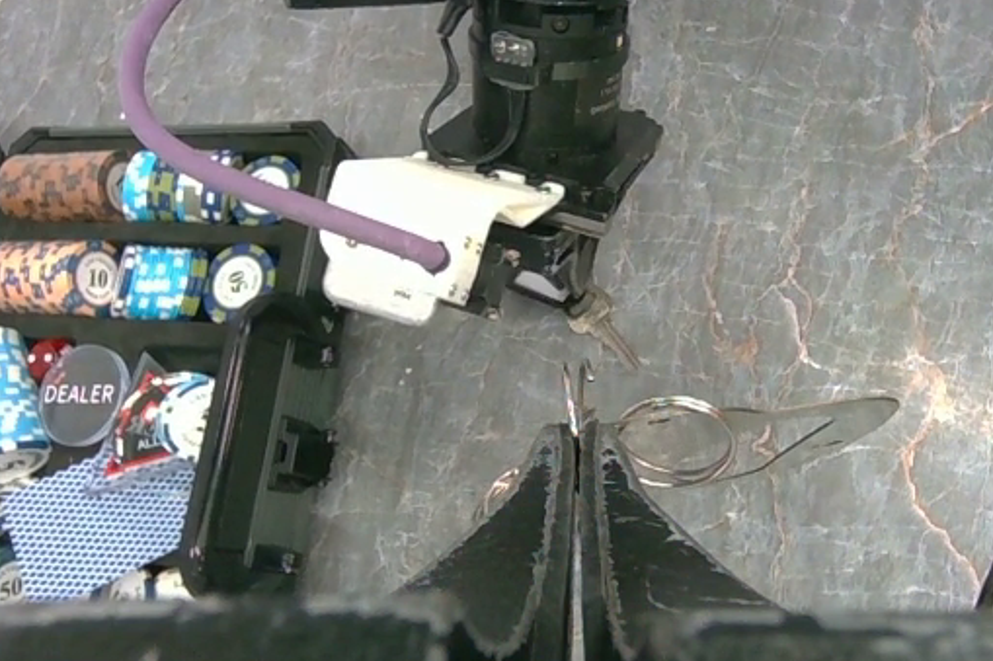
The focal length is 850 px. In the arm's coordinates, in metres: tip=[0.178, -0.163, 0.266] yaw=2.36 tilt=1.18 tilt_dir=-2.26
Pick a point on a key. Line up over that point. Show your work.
Key: pixel (590, 316)
Where the gripper would land: (712, 525)
Error right in the image ≈ -0.056 m
Error up in the image ≈ 0.105 m
Image right, in the arm's axes = (cos(yaw), sin(yaw)) = (cos(2.36), sin(2.36)) = (-0.710, 0.704)
Image up, in the arm's axes = (-sin(yaw), cos(yaw)) = (-0.704, -0.710)
Move = error right · image right + error up · image up = -0.056 · (-0.710, 0.704) + 0.105 · (-0.704, -0.710) = (-0.034, -0.114) m
Goal = tip + move = (0.178, -0.163) + (-0.034, -0.114) = (0.144, -0.277) m
Length of the move = √((-0.034)² + (-0.114)²) = 0.119 m
Lined up already (within 0.02 m)? 0.119 ≥ 0.02, so no
